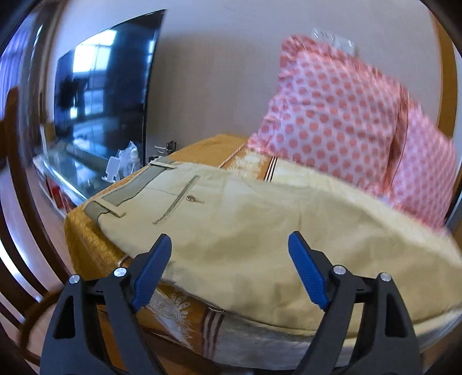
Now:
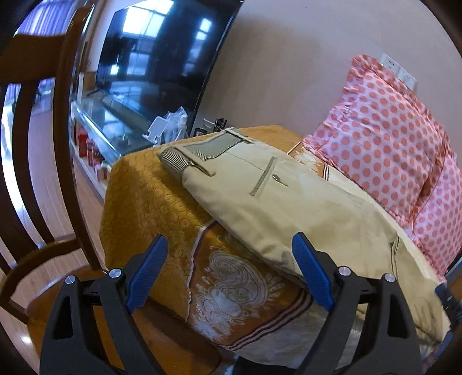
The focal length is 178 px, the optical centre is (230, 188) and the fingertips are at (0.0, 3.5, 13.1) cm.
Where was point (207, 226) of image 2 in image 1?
[122, 260]
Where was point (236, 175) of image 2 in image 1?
[147, 209]
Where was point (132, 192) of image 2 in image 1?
[80, 241]
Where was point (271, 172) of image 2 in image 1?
[187, 193]
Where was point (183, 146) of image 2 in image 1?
[102, 197]
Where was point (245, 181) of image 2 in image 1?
[154, 212]
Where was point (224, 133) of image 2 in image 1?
[149, 166]
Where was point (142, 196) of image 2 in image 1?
[84, 243]
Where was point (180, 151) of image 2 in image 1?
[98, 203]
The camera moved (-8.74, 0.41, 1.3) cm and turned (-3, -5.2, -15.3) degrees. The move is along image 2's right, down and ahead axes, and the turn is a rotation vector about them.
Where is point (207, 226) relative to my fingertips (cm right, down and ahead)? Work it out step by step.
In image 1: (122, 260)
Lens distortion: too large to triangulate
Depth by eye: about 13.8 cm
Right of the camera = (x - centre x) * depth / focal length = (207 - 230) * 13.8 / 178 = -1.8 cm
Down from the camera = (y - centre y) * depth / focal length = (226 - 188) * 13.8 / 178 = 2.9 cm
Offset = (right, down, depth) - fingertips = (-1.8, 2.9, 13.8) - (0.0, 3.5, 13.1) = (-1.8, -0.6, 0.7) cm
Between the fingers? maybe
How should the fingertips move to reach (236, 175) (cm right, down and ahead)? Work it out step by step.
In image 1: (147, 209)
Lens distortion: too large to triangulate
Depth by eye: about 18.1 cm
Right of the camera = (x - centre x) * depth / focal length = (236 - 230) * 18.1 / 178 = 0.6 cm
Down from the camera = (y - centre y) * depth / focal length = (175 - 188) * 18.1 / 178 = -1.3 cm
Offset = (right, down, depth) - fingertips = (0.6, -1.3, 18.1) - (0.0, 3.5, 13.1) = (0.6, -4.8, 5.0) cm
Between the fingers? no
